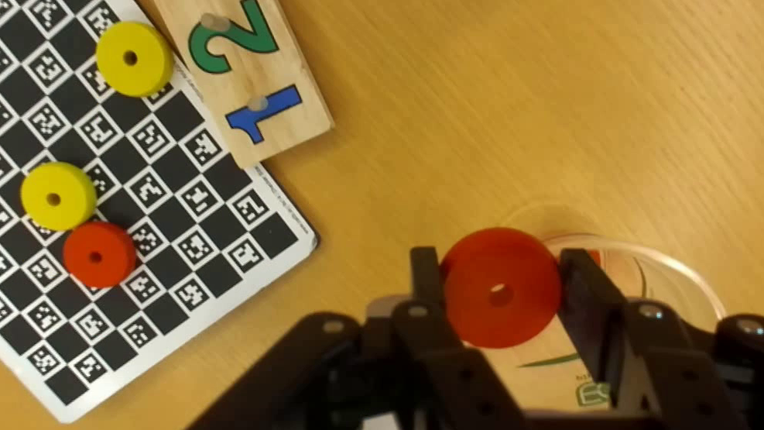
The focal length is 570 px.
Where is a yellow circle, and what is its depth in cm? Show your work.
Position in the image: (135, 59)
Edge pixels: (116, 23), (152, 94)
Apparent size = sqrt((152 - 116)^2 + (94 - 23)^2) = 80 px
Real size ≈ 3.7 cm
Distance from the camera = focal length * real size / apparent size = 570 * 3.7 / 80 = 26.4 cm
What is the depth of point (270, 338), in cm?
33.5
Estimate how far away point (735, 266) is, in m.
0.292
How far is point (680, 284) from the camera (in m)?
0.297
